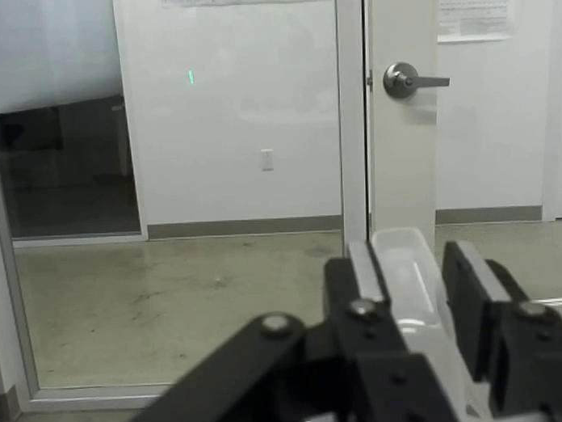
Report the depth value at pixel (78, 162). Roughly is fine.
3.1 meters
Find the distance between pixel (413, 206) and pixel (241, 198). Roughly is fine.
1.6 meters
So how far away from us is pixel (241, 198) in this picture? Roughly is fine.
3.0 meters
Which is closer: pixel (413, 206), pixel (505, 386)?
pixel (505, 386)
